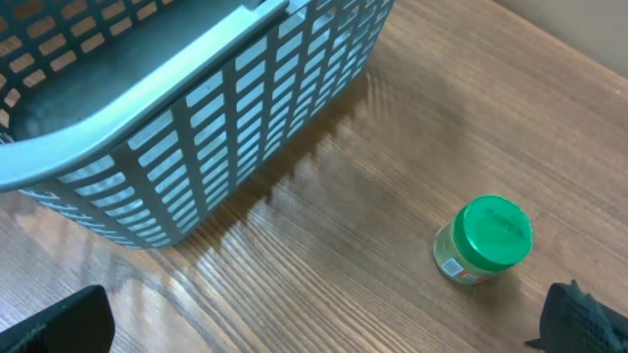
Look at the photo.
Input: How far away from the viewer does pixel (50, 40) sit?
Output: It's about 44.8 cm away.
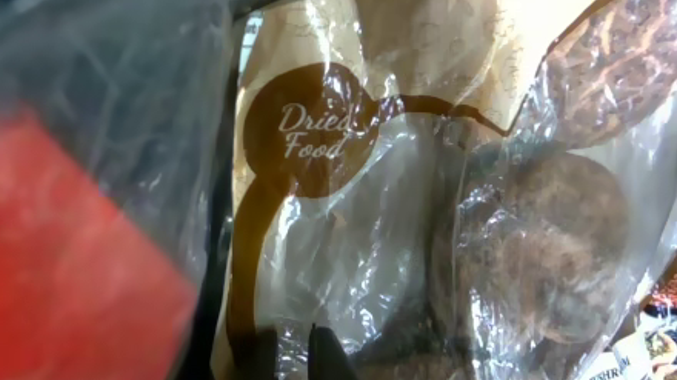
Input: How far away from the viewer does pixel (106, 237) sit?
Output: It's about 7.5 cm away.
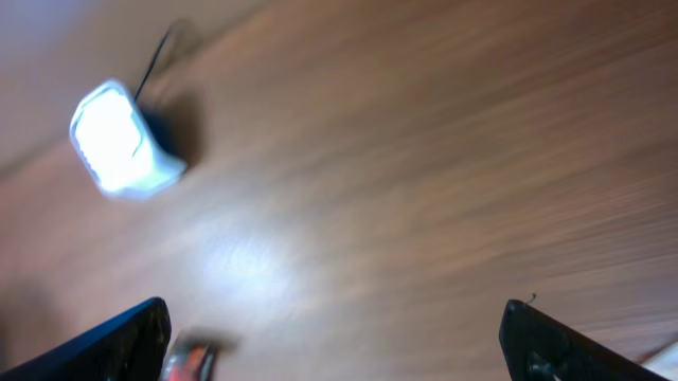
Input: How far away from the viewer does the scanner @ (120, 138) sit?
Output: It's about 42.7 cm away.
